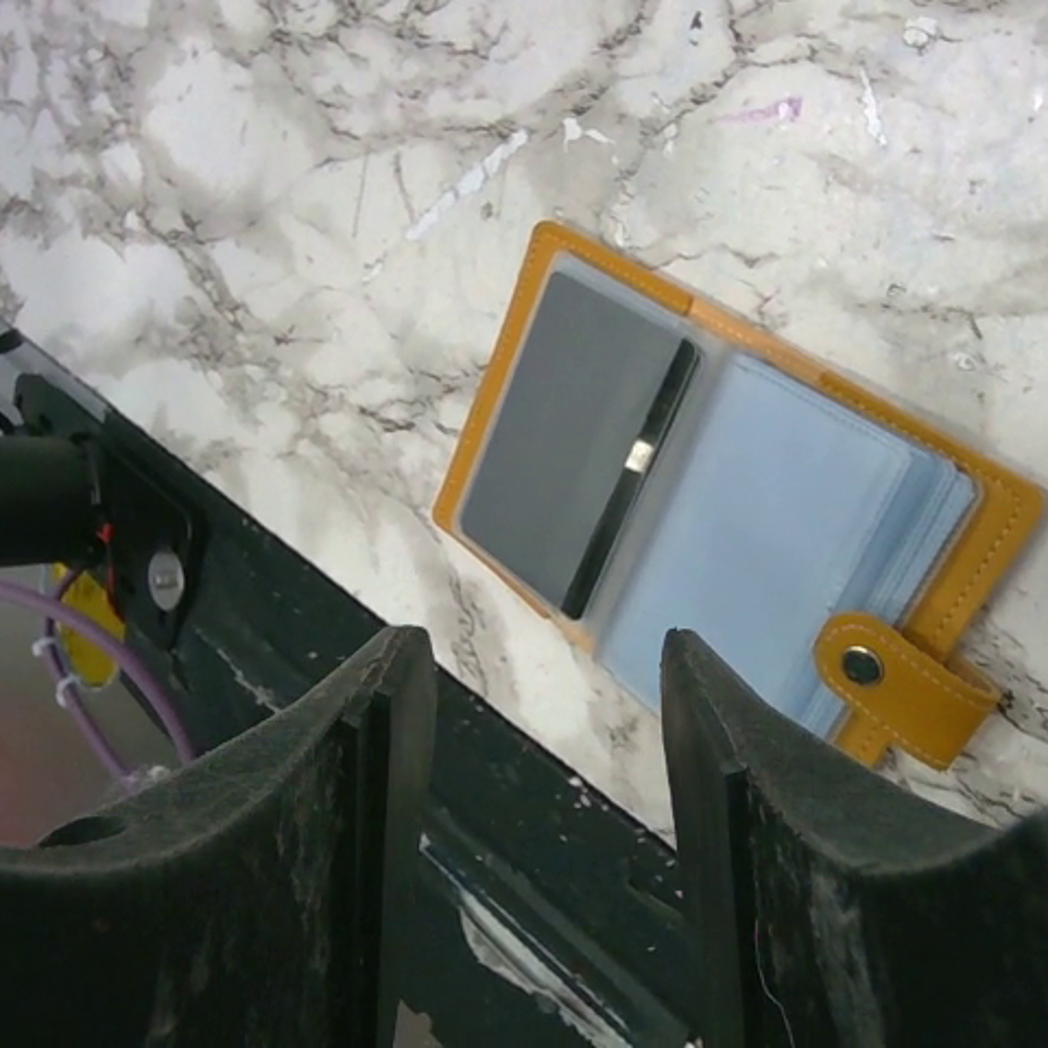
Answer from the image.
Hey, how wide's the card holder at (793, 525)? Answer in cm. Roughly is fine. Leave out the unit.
10
